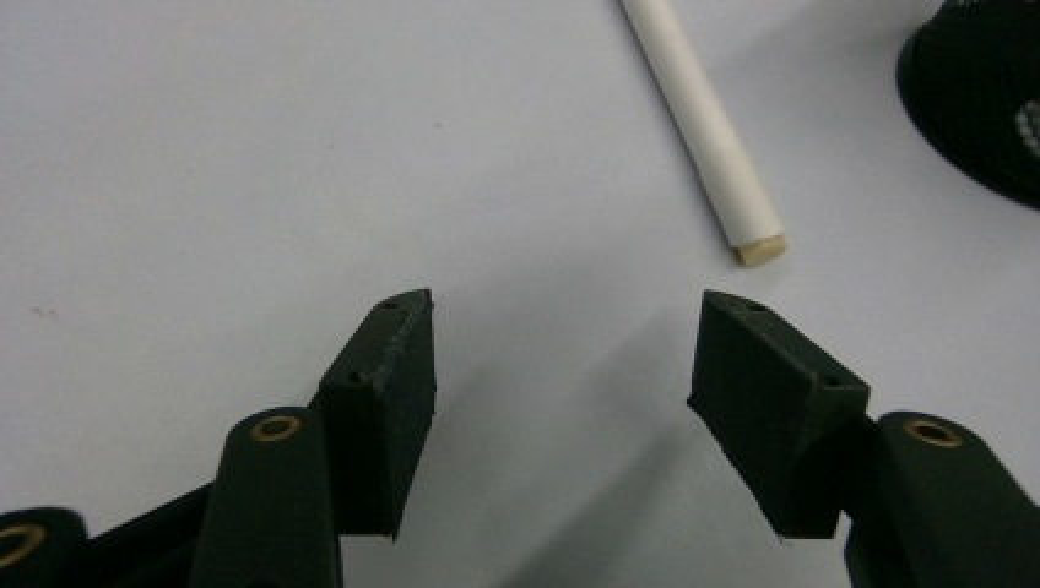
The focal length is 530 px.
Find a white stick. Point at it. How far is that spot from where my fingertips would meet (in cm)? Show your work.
Where the fingertips would meet: pixel (565, 329), depth ~ 11.4 cm
White stick: pixel (739, 194), depth ~ 13.1 cm
Ahead = object depth - fingertip depth = 13.1 - 11.4 = 1.7 cm
Right of the fingertips ~ 4.5 cm
Down from the fingertips ~ -3.2 cm
Straight-line distance = sqrt(ahead**2 + right**2 + down**2) = sqrt(1.7**2 + 4.5**2 + (-3.2)**2) = 5.8 cm
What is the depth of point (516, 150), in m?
0.149
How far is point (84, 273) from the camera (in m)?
0.130
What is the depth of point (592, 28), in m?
0.171
